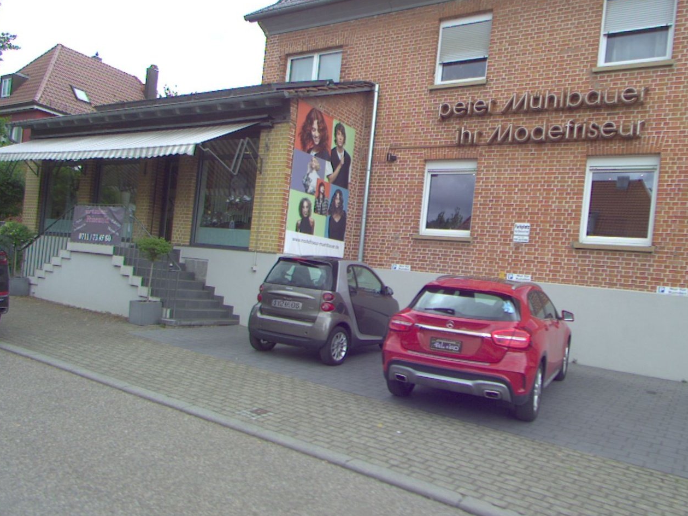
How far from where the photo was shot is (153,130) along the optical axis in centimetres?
1377

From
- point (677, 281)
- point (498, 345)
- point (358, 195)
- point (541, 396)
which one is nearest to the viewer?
point (498, 345)

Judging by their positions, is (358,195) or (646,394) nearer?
(646,394)

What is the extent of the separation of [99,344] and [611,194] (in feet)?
40.5

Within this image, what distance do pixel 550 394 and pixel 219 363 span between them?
463 cm

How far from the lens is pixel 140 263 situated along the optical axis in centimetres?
1167

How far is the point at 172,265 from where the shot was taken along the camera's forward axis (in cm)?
1235

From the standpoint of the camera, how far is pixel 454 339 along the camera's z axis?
5608 mm

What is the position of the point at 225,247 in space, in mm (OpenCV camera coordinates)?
(-3036, -254, 14587)

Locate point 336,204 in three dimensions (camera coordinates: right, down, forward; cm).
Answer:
(-13, -117, 1247)

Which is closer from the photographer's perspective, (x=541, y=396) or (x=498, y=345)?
(x=498, y=345)

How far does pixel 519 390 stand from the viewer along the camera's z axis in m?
5.29

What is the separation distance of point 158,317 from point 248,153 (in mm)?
4490

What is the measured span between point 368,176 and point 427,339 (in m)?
7.42

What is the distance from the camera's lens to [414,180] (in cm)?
1222

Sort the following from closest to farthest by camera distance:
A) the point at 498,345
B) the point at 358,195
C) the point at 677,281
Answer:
the point at 498,345, the point at 677,281, the point at 358,195

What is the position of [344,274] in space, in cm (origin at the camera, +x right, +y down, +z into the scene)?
(1, 25, 829)

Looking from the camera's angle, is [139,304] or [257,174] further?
[257,174]

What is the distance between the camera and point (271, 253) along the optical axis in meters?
11.1

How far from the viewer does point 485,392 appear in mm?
5341

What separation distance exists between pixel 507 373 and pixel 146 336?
20.9 ft

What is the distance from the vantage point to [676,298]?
8.80 m

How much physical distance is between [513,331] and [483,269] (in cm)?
574
